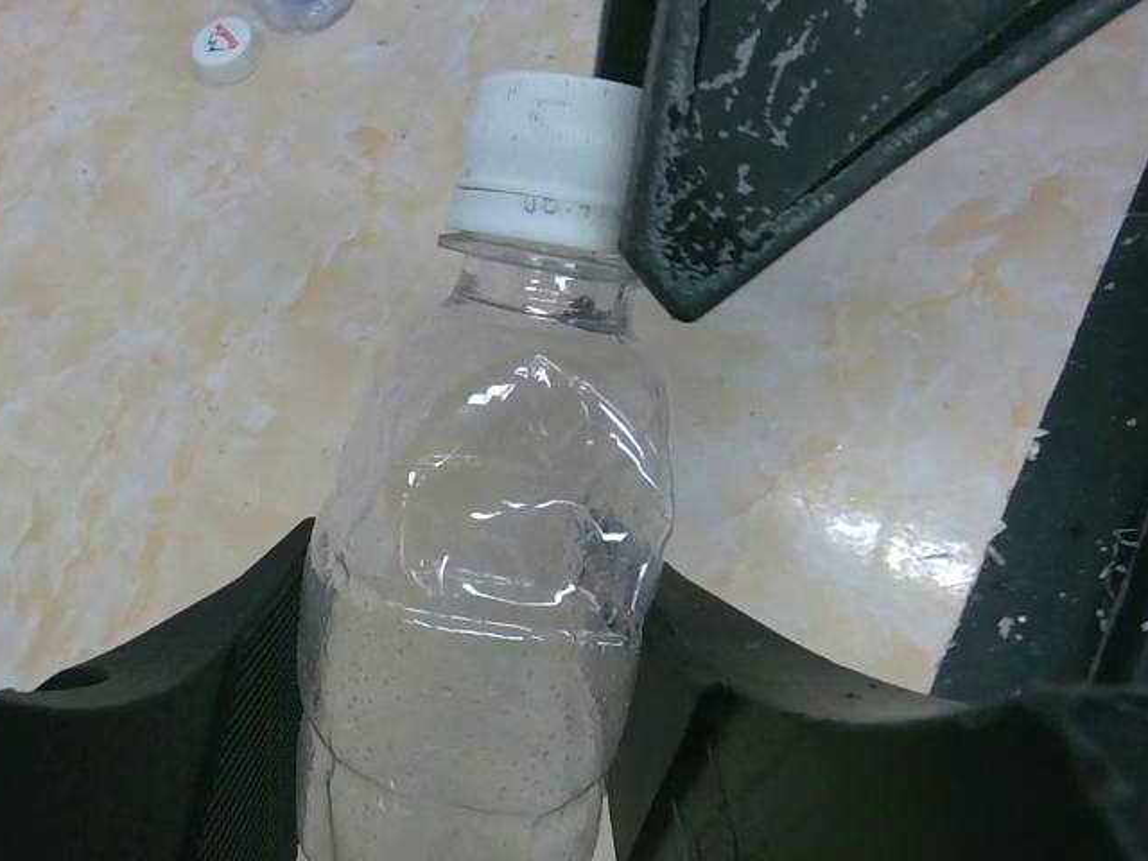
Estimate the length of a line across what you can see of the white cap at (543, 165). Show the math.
Actual size ≈ 2.0 cm
Endpoints: (531, 240), (559, 74)
Apparent size = √((559 - 531)² + (240 - 74)²) = 168 px
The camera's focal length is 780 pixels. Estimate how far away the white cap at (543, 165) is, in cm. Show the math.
Depth = focal length · actual size / apparent size = 780 · 2.0 / 168 = 9.3 cm
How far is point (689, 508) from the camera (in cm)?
25.5
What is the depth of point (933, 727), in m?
0.044
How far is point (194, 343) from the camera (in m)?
0.325
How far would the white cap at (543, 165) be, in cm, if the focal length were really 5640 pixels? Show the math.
Depth = focal length · actual size / apparent size = 5640 · 2.0 / 168 = 67.1 cm
